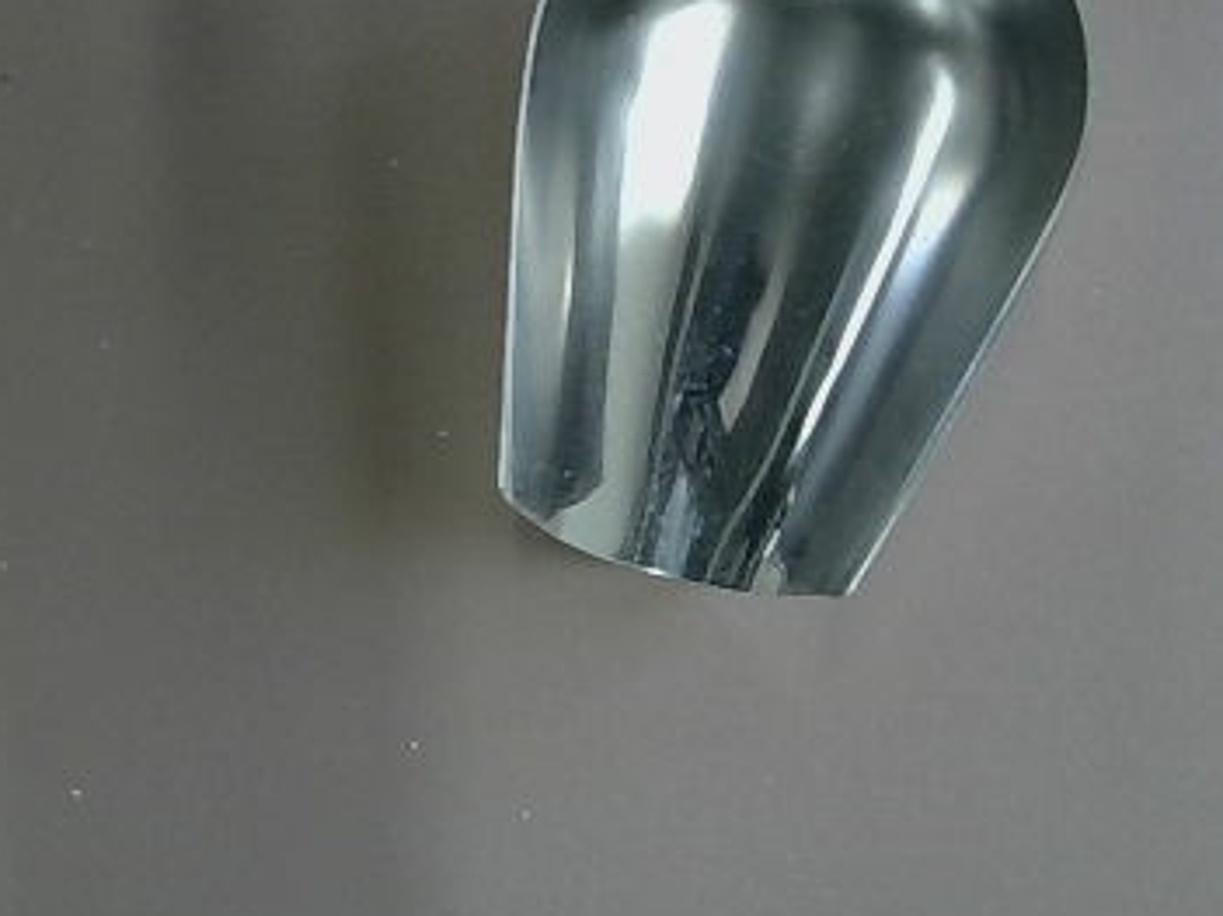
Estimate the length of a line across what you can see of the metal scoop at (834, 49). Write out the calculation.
Physical size ≈ 9.6 cm
Opposite edges: (531, 31), (1084, 64)
Apparent size = √((1084 - 531)² + (64 - 31)²) = 554 px
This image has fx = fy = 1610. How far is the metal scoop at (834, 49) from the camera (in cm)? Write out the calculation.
Depth = focal length · physical size / apparent size = 1610 · 9.6 / 554 = 27.9 cm
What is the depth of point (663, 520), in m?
0.311
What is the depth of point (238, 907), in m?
0.333
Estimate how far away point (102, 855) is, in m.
0.333
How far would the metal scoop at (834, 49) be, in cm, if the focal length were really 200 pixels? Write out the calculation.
Depth = focal length · physical size / apparent size = 200 · 9.6 / 554 = 3.5 cm
